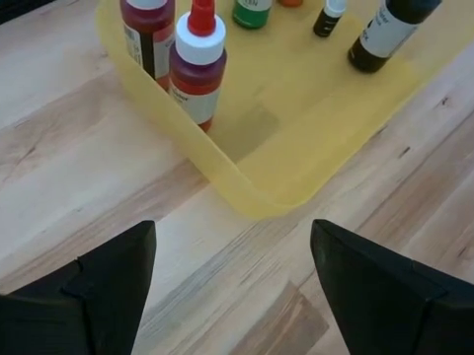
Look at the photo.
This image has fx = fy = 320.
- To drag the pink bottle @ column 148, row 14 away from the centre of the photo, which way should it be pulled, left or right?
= left
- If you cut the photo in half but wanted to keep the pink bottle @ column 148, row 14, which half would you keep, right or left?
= left
